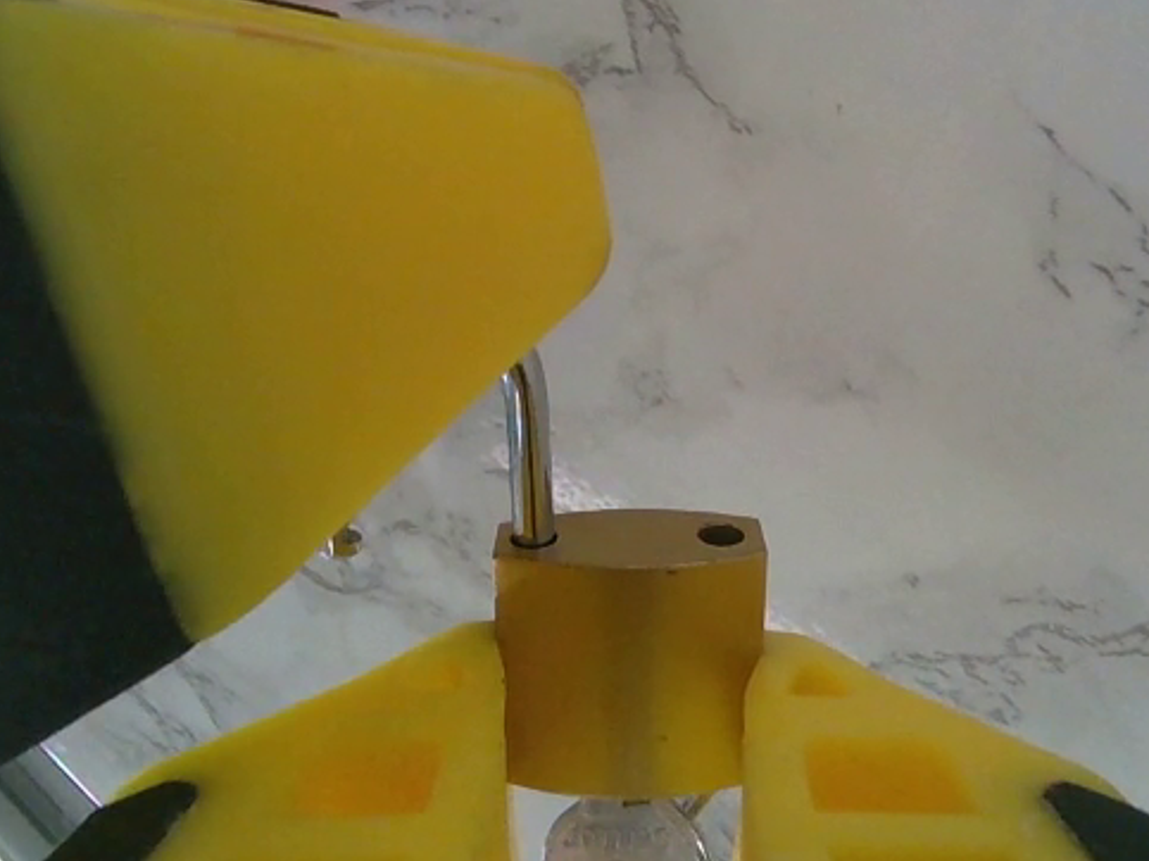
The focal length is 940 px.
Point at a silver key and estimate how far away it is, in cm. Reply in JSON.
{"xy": [605, 836], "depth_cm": 8.8}
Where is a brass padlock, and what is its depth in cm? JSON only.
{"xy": [631, 610], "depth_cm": 8.1}
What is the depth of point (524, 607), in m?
0.08
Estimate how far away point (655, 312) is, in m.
0.15
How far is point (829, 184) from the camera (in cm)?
14.0
